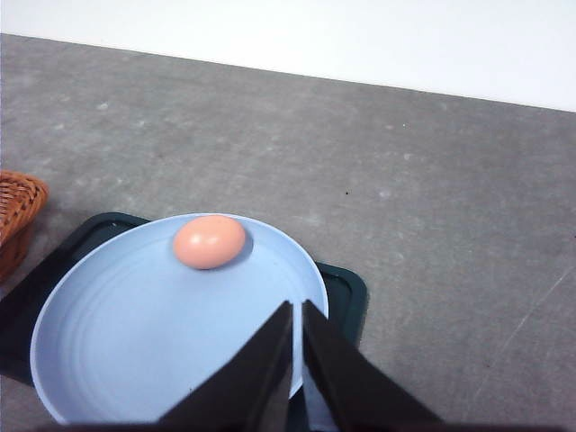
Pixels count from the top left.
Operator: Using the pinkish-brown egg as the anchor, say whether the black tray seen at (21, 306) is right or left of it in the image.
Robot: left
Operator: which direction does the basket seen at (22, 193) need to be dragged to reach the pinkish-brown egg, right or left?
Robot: right
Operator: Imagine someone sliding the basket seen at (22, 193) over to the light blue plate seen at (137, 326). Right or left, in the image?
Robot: right
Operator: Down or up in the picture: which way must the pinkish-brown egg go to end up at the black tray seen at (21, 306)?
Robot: down
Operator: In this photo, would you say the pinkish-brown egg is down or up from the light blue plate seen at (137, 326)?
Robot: up
